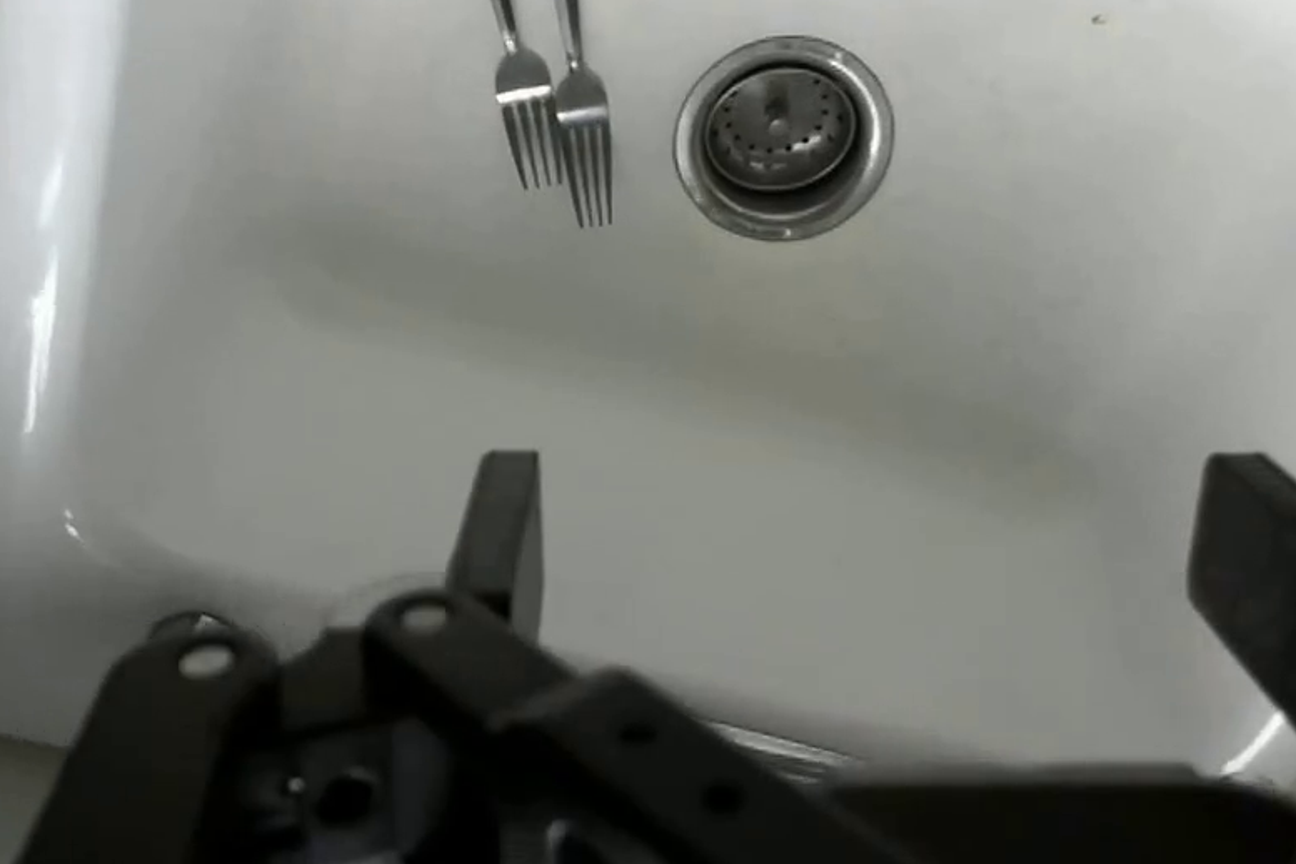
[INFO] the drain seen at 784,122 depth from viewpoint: 0.64 m
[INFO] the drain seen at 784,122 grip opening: 0.11 m
